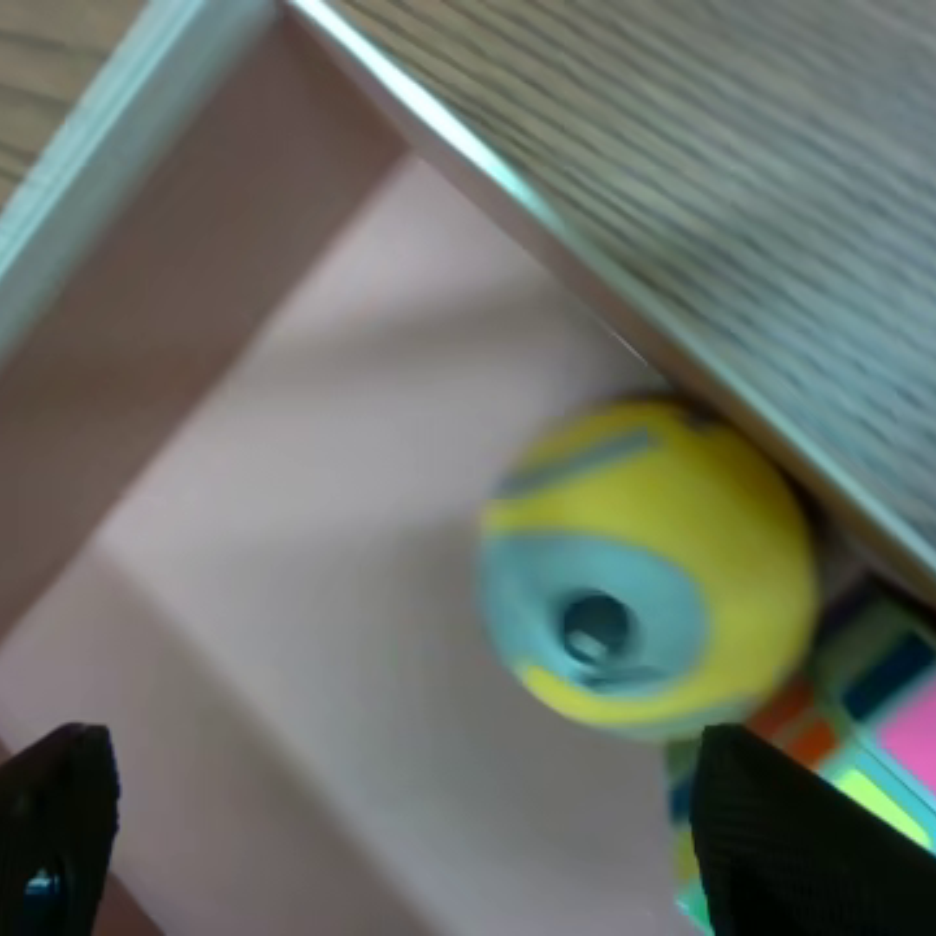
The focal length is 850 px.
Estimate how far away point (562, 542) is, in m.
0.129
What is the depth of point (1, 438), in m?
0.149
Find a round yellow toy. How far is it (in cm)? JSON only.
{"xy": [648, 599], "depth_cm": 12.5}
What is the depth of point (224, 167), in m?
0.137
